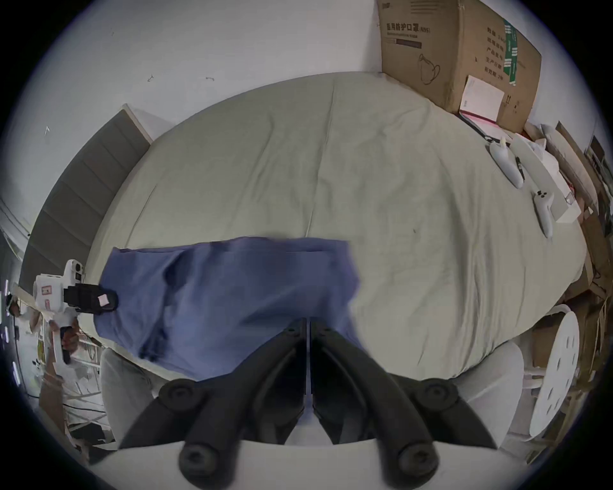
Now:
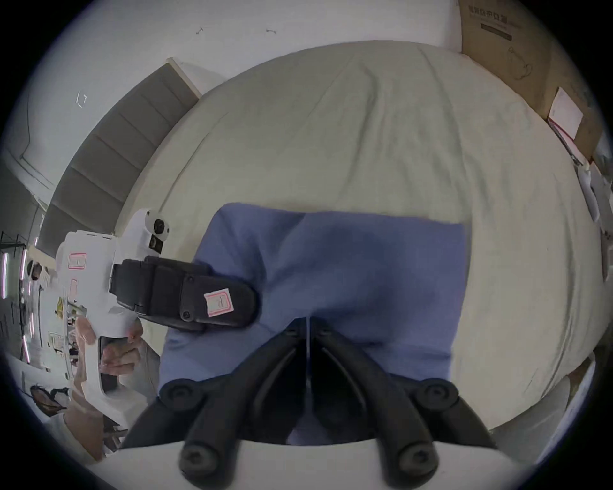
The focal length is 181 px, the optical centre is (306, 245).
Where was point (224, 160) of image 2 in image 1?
[164, 211]
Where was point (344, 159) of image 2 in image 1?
[232, 205]
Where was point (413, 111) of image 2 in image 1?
[291, 153]
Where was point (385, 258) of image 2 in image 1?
[240, 266]
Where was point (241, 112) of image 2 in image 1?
[178, 166]
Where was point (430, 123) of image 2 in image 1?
[300, 161]
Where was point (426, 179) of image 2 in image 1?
[280, 209]
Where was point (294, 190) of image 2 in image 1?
[202, 231]
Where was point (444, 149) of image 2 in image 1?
[303, 181]
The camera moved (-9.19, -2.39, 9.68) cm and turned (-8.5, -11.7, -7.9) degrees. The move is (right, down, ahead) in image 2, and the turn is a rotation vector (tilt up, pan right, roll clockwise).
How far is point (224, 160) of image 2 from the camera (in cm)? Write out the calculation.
Same point in image 1: (164, 211)
Lens distortion: too large to triangulate
Depth ≈ 25.7 cm
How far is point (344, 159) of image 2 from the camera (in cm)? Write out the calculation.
Same point in image 1: (232, 205)
Lens distortion: too large to triangulate
Depth ≈ 18.0 cm
